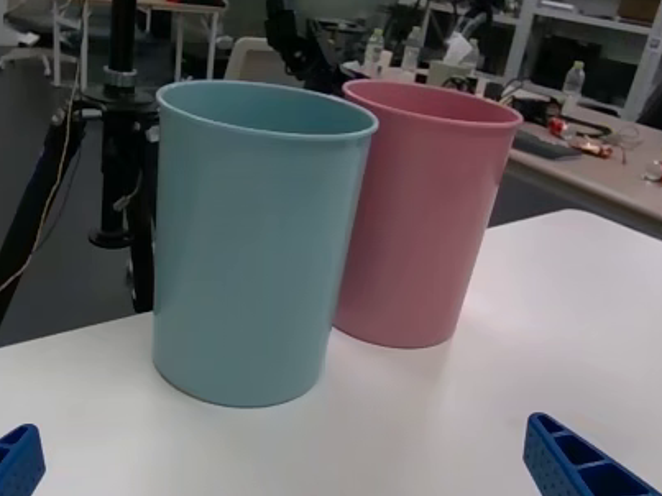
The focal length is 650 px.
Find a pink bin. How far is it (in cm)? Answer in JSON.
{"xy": [431, 181], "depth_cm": 53.8}
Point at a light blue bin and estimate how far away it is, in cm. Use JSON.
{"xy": [255, 217], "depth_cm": 43.1}
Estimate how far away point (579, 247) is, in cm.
93.3
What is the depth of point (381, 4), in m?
7.585
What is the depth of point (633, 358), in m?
0.659
